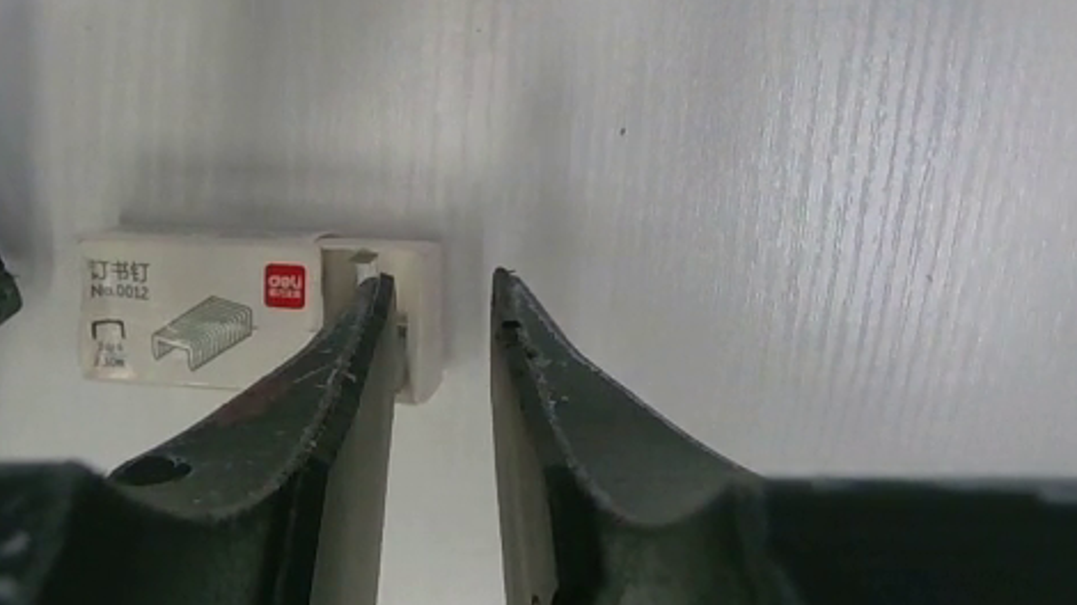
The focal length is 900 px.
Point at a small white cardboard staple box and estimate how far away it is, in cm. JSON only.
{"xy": [214, 312], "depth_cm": 17.6}
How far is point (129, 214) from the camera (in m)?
0.195
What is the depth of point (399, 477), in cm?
19.3
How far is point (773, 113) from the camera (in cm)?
16.6
